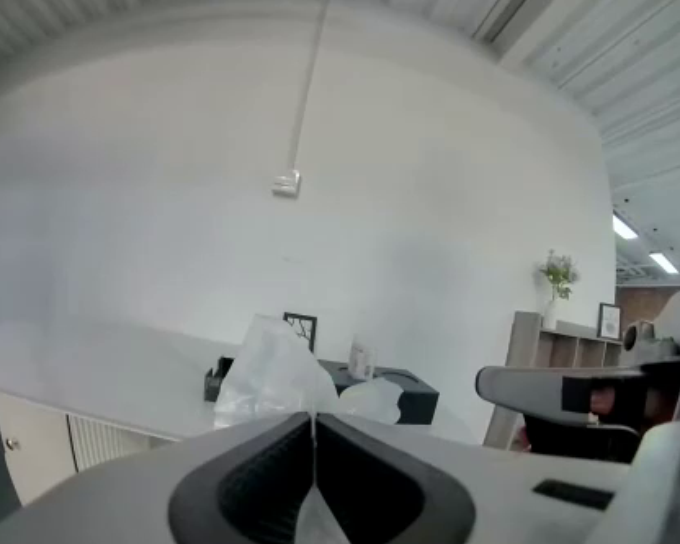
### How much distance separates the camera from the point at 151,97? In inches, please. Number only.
29.9

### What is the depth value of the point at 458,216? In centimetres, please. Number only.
93.3

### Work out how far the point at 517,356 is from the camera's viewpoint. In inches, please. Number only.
35.0

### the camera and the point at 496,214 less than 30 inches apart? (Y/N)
N

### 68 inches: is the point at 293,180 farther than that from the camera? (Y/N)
N

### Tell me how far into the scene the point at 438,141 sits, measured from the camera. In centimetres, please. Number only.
94.9

